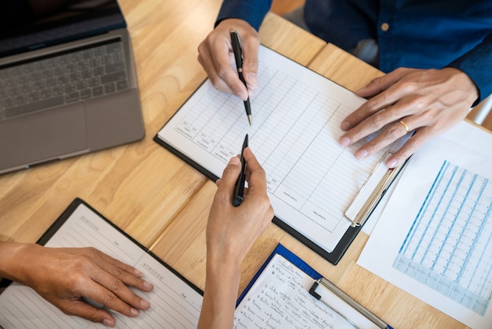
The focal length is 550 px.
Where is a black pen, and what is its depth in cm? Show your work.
Pixel: (240, 68)
Edge pixels: (233, 30), (251, 124)
Size in pixels = √((251 − 233)² + (124 − 30)²) = 96 px
True size ≈ 14.2 cm
Depth = focal length × true size / size in pixels = 550 × 14.2 / 96 = 81.4 cm
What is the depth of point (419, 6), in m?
0.898
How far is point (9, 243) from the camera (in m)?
0.766
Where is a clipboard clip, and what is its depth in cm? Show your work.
Pixel: (372, 190)
Edge pixels: (350, 225), (394, 152)
Size in pixels = √((394 − 350)² + (225 − 152)²) = 85 px
True size ≈ 11.5 cm
Depth = focal length × true size / size in pixels = 550 × 11.5 / 85 = 74.4 cm
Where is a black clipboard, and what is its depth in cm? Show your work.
Pixel: (276, 220)
Edge pixels: (170, 119), (351, 242)
Size in pixels = √((351 − 170)² + (242 − 119)²) = 219 px
True size ≈ 29.3 cm
Depth = focal length × true size / size in pixels = 550 × 29.3 / 219 = 73.6 cm
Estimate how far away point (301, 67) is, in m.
0.849
